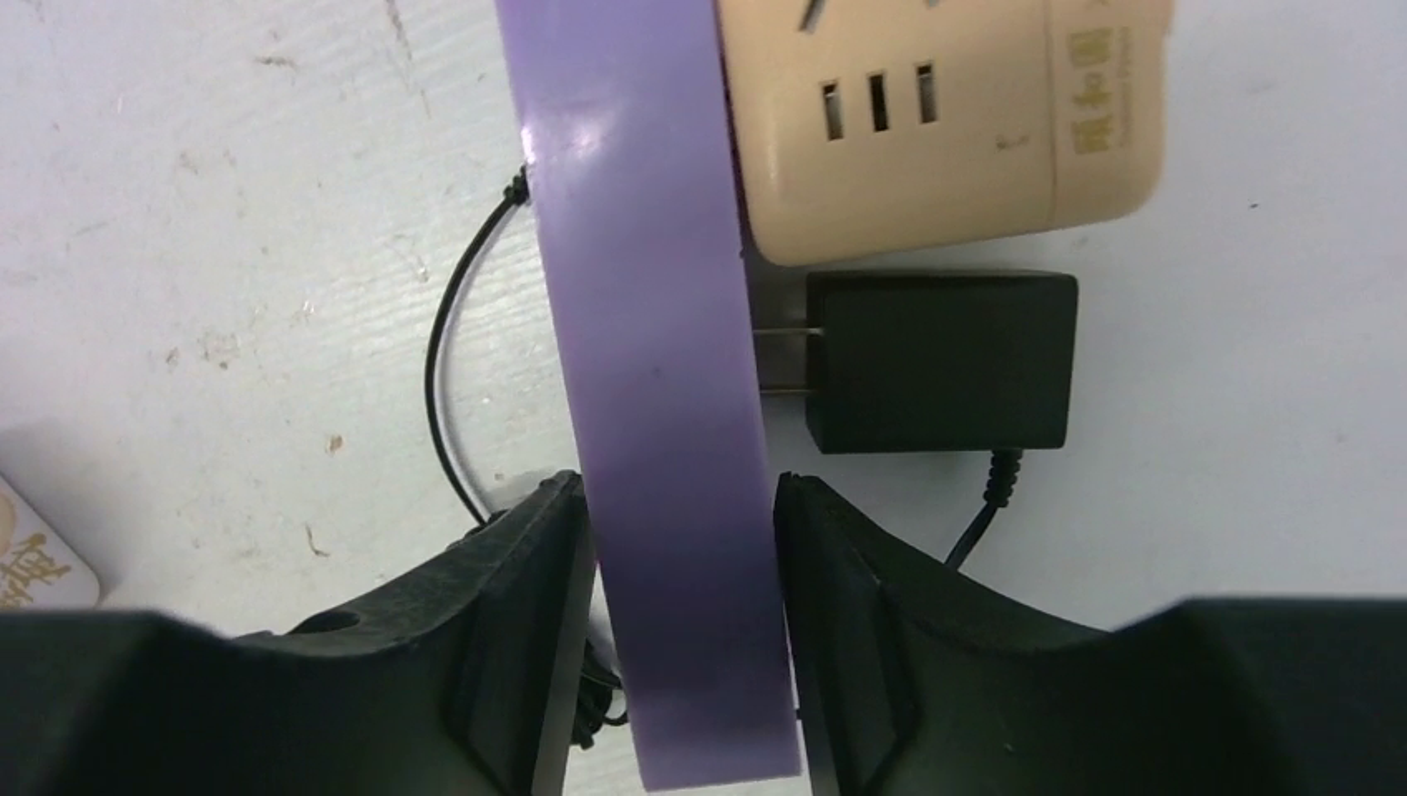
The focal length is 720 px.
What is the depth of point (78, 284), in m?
0.18
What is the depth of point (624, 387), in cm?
11.7
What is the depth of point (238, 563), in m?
0.19
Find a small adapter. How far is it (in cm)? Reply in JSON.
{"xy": [939, 349], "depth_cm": 14.1}
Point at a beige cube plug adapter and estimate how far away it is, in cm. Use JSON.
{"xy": [949, 120], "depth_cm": 9.9}
